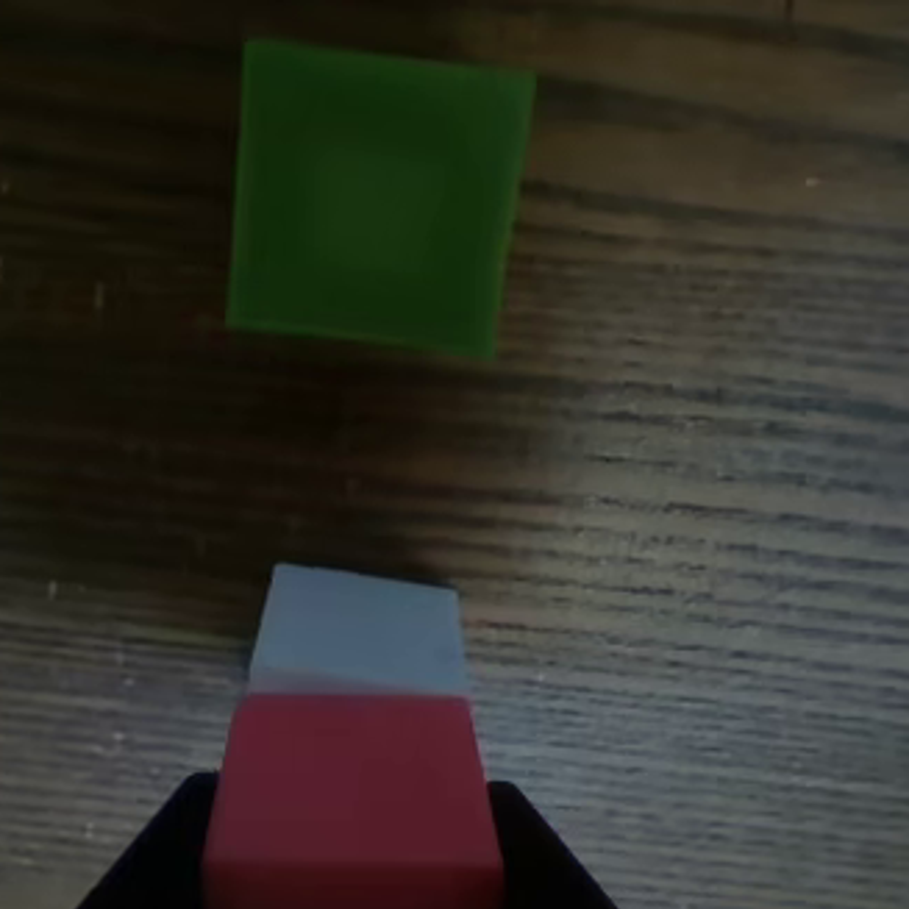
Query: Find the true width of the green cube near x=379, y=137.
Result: To grasp the green cube near x=379, y=137, the gripper must open about 1.0 inches.
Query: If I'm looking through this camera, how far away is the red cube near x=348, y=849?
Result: Measured from the camera, the red cube near x=348, y=849 is 2.9 inches away.
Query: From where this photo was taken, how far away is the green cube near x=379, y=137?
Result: From the lens, the green cube near x=379, y=137 is about 3.2 inches away.
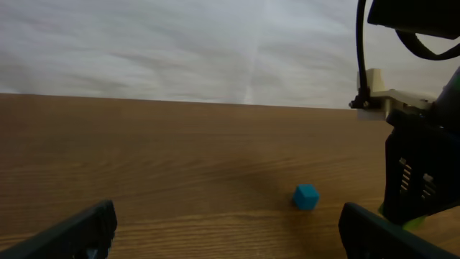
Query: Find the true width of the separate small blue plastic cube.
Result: To grasp the separate small blue plastic cube, the gripper must open about 1.4 inches.
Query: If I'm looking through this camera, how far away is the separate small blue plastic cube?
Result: Measured from the camera, the separate small blue plastic cube is 13.7 inches away.
